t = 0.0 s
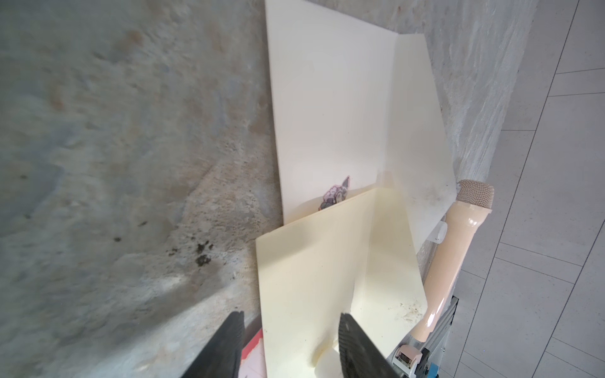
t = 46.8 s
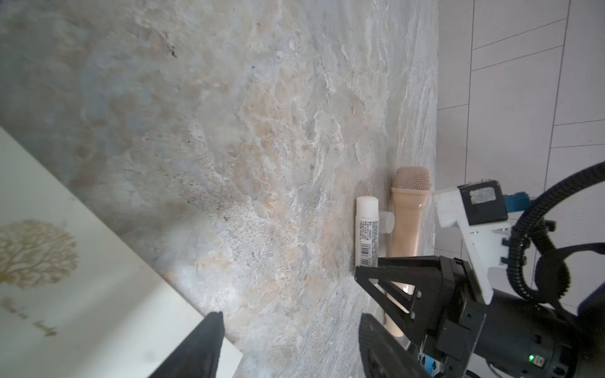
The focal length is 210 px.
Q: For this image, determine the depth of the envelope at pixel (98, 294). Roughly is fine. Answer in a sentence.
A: That's 10 cm.
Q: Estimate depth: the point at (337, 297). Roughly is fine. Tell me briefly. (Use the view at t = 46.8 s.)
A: Estimated at 23 cm.
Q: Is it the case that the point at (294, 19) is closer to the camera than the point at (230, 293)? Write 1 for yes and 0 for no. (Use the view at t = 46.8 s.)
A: 0
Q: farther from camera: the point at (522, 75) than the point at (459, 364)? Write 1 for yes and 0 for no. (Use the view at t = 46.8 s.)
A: 1
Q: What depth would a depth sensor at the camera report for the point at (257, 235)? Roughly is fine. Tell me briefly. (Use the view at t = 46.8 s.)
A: 15 cm or so.
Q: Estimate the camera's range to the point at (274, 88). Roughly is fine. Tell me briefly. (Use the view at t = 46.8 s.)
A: Maybe 15 cm.
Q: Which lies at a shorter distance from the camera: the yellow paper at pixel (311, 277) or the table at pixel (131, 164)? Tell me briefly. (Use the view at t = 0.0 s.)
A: Closer: the table
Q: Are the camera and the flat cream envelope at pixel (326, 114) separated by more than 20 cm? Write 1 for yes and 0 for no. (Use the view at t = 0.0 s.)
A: 0
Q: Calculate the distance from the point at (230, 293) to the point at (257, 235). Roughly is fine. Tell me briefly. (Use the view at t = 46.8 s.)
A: Approximately 4 cm.
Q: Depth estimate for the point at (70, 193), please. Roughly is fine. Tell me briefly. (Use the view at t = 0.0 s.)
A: About 7 cm from the camera.
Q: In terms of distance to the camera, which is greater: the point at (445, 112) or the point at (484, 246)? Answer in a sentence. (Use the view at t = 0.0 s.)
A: The point at (484, 246) is further.
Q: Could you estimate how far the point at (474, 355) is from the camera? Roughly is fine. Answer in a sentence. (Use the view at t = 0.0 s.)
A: It's 58 cm away.
